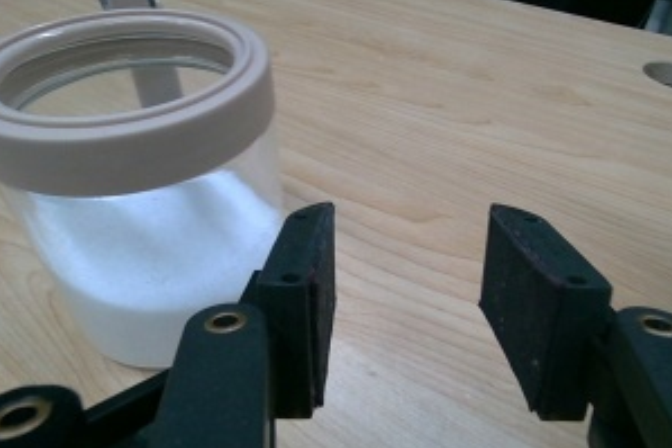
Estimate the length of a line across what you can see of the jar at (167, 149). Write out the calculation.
True span: about 7.5 cm
Endpoints: (30, 234), (271, 85)
Span in the image = sqrt((271 - 30)^2 + (234 - 85)^2) = 283 px
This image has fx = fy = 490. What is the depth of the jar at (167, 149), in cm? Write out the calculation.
Distance = focal length * true span / span in the image = 490 * 7.5 / 283 = 13.0 cm
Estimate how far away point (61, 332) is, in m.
0.174
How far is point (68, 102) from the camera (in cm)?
15.5
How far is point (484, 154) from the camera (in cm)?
27.0
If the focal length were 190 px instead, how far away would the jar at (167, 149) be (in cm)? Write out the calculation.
Distance = focal length * true span / span in the image = 190 * 7.5 / 283 = 5.0 cm
